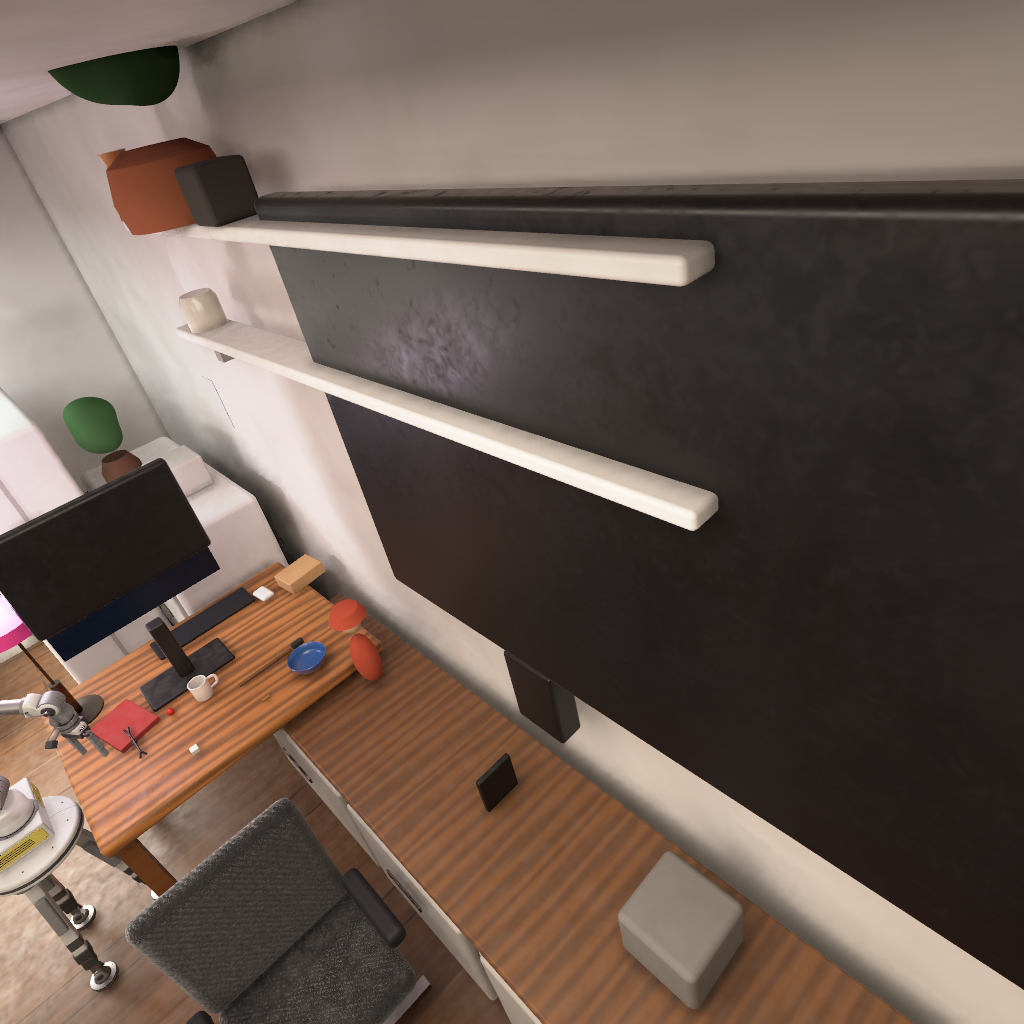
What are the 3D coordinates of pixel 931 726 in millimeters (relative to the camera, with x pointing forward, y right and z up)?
(900, 561, -287)

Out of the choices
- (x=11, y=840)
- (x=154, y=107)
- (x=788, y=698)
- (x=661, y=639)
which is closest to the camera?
(x=788, y=698)

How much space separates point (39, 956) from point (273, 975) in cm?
141.8

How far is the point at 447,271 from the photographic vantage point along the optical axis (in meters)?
1.142

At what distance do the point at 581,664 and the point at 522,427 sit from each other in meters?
0.611

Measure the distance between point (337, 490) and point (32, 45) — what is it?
1.686 metres

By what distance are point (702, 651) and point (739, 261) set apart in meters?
0.682

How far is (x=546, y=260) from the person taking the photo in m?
0.880

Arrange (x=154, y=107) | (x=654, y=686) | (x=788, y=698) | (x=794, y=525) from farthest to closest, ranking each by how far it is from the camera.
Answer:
1. (x=154, y=107)
2. (x=654, y=686)
3. (x=788, y=698)
4. (x=794, y=525)

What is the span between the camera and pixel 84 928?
8.867 feet

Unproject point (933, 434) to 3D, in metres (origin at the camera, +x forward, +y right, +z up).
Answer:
(0.698, 0.437, 0.080)

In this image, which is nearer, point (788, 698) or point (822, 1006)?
point (788, 698)

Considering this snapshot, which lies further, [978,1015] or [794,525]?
[978,1015]

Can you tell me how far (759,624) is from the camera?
1039 mm

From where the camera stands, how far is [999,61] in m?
0.642

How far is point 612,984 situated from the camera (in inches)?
64.66

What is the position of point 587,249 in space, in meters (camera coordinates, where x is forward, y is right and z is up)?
(0.833, 0.093, 0.325)

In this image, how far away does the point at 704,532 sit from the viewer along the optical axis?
1.021 metres

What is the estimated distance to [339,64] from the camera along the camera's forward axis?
4.353 ft

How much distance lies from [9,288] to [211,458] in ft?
4.509

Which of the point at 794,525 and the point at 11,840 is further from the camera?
the point at 11,840

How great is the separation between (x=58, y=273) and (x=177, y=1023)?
12.298 feet

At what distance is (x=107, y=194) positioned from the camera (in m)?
2.795
